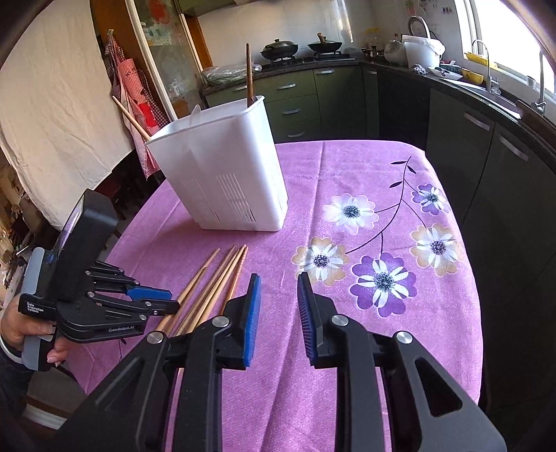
Does the checked apron @ (135,101) fall at a range of less than 40cm from the camera? Answer yes or no. No.
How far off is the checked apron @ (135,101) from the holder @ (222,174) (centimetres)? Roughly is fine. 119cm.
Which is nearer in depth, the table @ (284,359) or the chopsticks @ (212,288)? The table.
From the viewpoint of this shot, is the spot at pixel (271,82) under 200cm away? Answer yes or no. Yes.
Let me know whether the holder @ (222,174) is farther from the camera than 10cm. Answer yes or no. Yes.
Looking at this photo, would you say the spot at pixel (242,198) is nearer to the camera than the spot at pixel (167,247)? Answer yes or no. Yes.
Compute the depth of the spot at pixel (212,254) in camera coordinates. [centimetres] Roughly is fine. 27cm.
